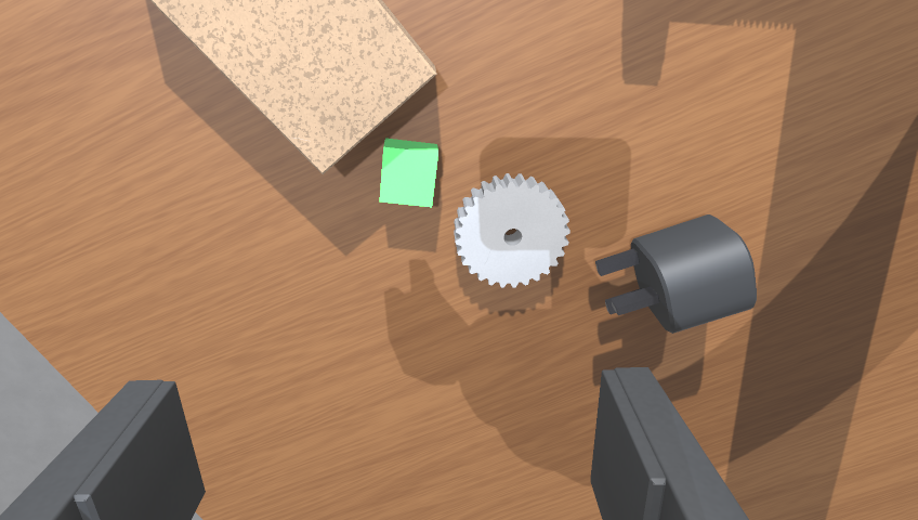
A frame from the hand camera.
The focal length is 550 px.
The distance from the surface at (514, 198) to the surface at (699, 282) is 8.2 cm.
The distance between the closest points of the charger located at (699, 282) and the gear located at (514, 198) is 1.6 cm.
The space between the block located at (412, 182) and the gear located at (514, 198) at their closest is 1.3 cm.
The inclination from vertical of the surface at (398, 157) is 90 deg.
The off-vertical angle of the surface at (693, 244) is 5 deg.
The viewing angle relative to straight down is 27 deg.
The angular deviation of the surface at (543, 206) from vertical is 90 deg.
